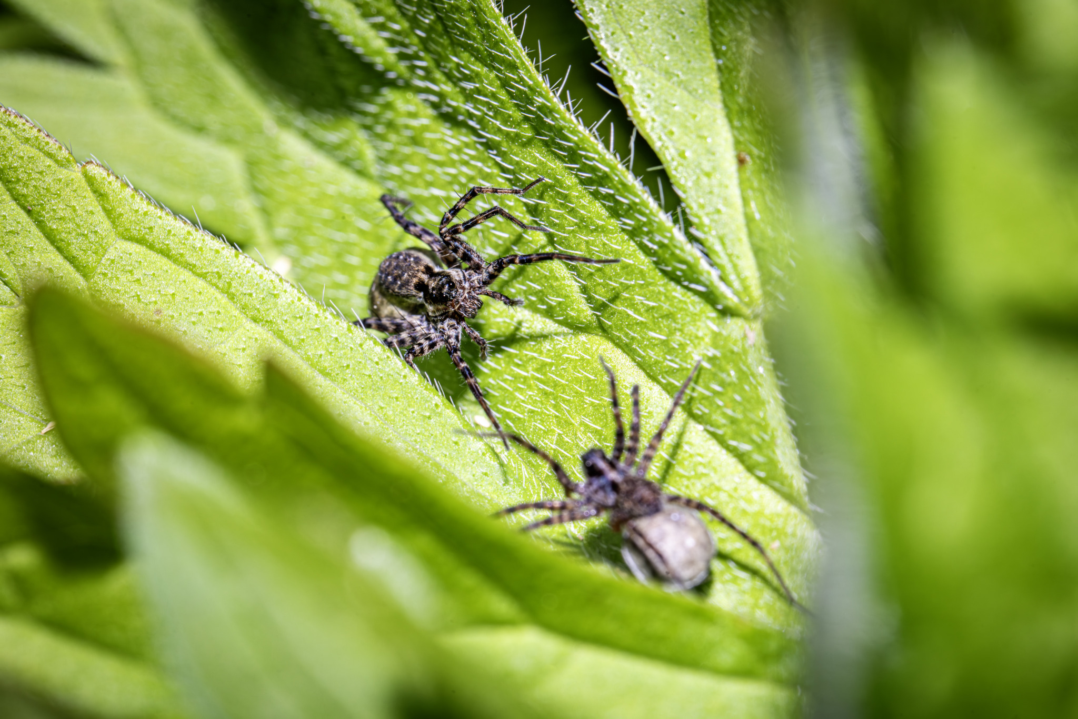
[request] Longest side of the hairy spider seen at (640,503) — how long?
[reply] 17 millimeters
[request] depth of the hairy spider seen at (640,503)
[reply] 45 millimeters
